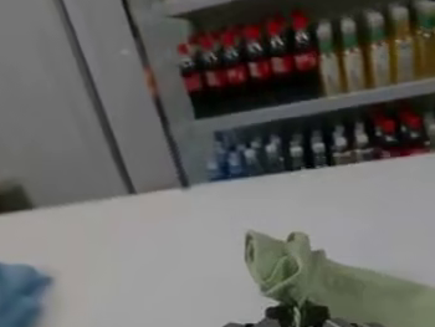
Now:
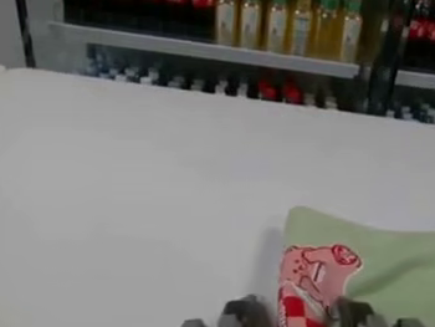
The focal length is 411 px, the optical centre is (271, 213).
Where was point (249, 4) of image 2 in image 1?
[349, 51]
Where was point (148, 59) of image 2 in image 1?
[267, 128]
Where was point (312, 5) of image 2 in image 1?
[411, 30]
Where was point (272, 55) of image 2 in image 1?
[381, 89]
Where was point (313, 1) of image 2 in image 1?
[412, 26]
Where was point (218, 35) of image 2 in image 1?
[326, 88]
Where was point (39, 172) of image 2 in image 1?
[243, 285]
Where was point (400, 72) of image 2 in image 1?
out of view
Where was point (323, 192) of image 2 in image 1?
out of view
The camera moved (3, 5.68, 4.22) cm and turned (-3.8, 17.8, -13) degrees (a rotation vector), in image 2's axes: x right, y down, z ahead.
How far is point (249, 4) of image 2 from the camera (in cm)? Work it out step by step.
Match in image 1: (349, 51)
Lens distortion: small
Corrected for the turn = (349, 51) rotated by (3.8, -17.8, 13) degrees = (259, 31)
Shift in y = 31 − 4 = 27 px
Pixels from centre = 31 − 213 = -182 px
Depth = (focal length × move down − pixels from centre × move ahead) / shift = (411 × 5.68 − (-182) × 4.22) / 27 = (2334.48 − (-768.04)) / 27 = 3102.52 / 27 = 114.9 cm
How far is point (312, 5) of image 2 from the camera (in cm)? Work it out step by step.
Match in image 1: (411, 30)
Lens distortion: small
Corrected for the turn = (411, 30) rotated by (3.8, -17.8, 13) degrees = (320, 31)
Shift in y = 31 − 5 = 26 px
Pixels from centre = 31 − 213 = -182 px
Depth = (focal length × move down − pixels from centre × move ahead) / shift = (411 × 5.68 − (-182) × 4.22) / 26 = (2334.48 − (-768.04)) / 26 = 3102.52 / 26 = 119.3 cm
